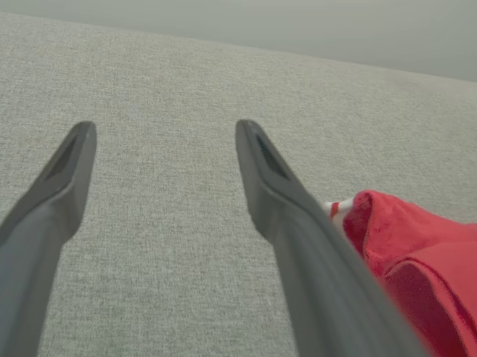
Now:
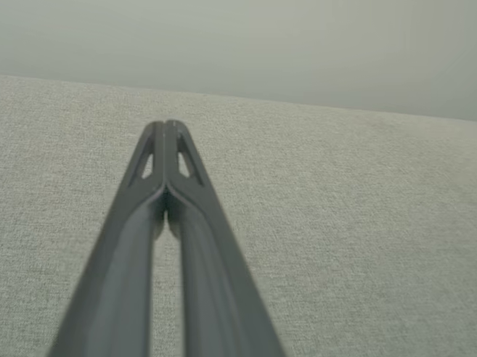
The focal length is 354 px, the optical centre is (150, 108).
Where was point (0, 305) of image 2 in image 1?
hidden
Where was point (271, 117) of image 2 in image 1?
[291, 68]
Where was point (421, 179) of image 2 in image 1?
[448, 136]
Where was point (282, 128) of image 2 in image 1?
[304, 79]
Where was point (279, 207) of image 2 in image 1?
[304, 156]
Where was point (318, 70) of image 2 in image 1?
[334, 27]
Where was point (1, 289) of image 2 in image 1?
hidden
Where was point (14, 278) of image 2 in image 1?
hidden
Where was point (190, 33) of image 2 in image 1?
out of view
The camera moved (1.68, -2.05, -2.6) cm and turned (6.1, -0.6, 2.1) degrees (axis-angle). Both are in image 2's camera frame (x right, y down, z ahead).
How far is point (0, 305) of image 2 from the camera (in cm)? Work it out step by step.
Same point in image 1: hidden, so can't triangulate
Estimated depth ≈ 19.7 cm
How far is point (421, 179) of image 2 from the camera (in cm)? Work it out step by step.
Same point in image 1: (448, 136)
Lens distortion: too large to triangulate
Estimated depth ≈ 34.8 cm
